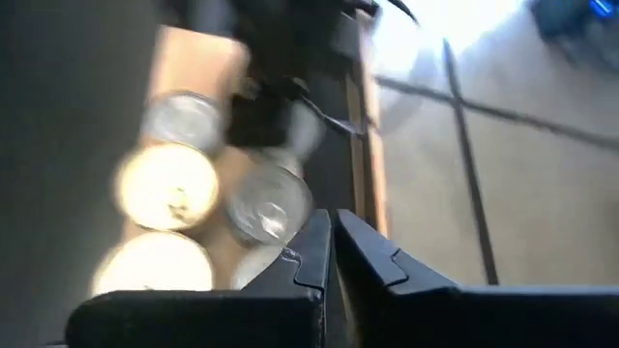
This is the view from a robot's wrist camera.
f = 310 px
Q1. Could you estimate how far the spot at x=324, y=268 is from the camera?
A1. 66 millimeters.

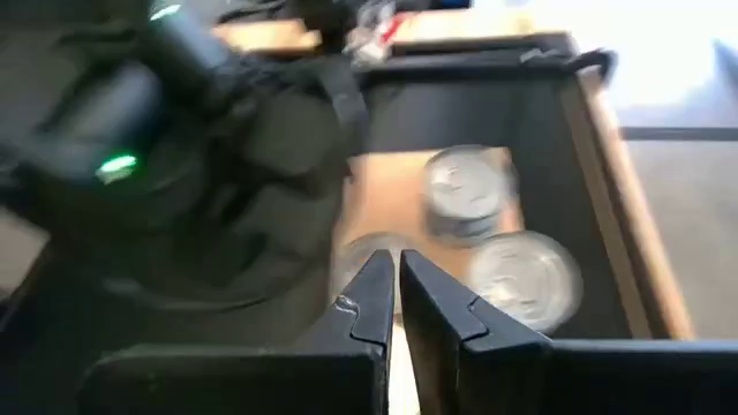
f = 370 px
Q2. Could you estimate how far the spot at x=622, y=246 is from the camera?
A2. 431 millimeters.

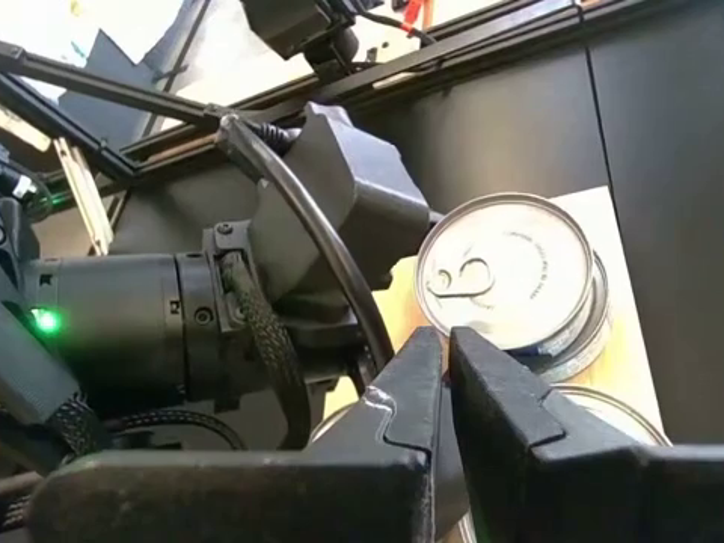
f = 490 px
Q3. Could you estimate how far the spot at x=447, y=95 is from the camera?
A3. 495 millimeters.

